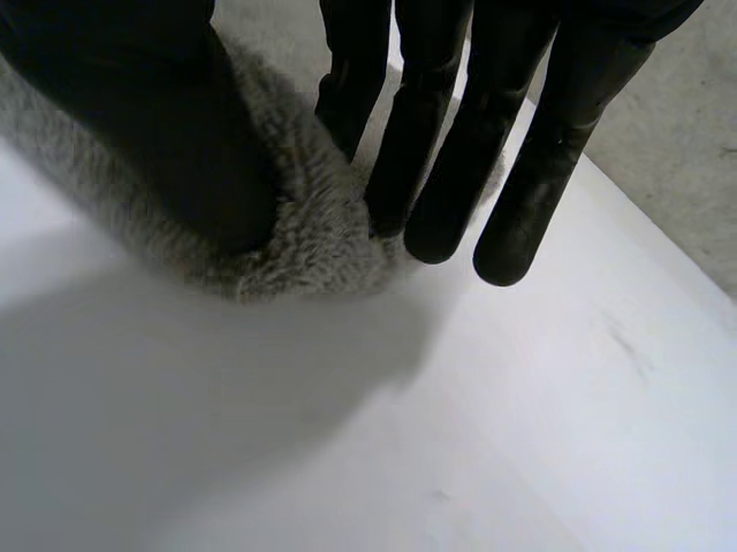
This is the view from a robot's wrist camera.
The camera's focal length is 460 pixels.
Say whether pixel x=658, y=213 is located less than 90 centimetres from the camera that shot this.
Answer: Yep
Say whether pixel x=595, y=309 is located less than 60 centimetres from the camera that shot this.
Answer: Yep
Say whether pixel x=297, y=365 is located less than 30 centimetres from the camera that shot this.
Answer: Yep
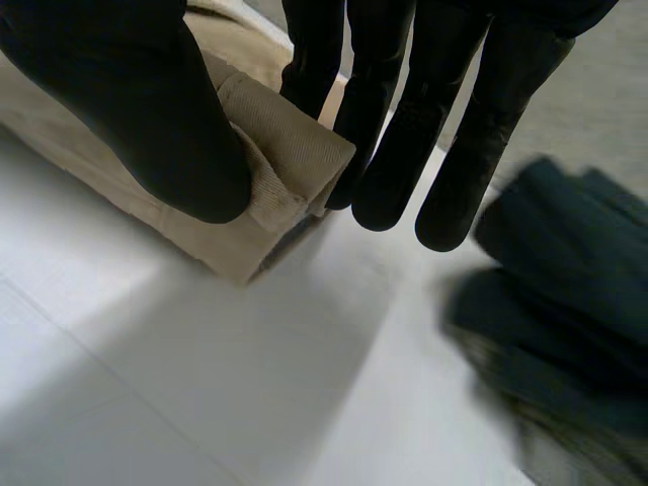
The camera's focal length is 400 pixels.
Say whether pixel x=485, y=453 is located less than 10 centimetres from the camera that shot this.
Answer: Nope
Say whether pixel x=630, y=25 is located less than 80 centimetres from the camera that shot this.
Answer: Yep
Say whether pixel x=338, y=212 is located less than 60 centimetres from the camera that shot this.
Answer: Yep
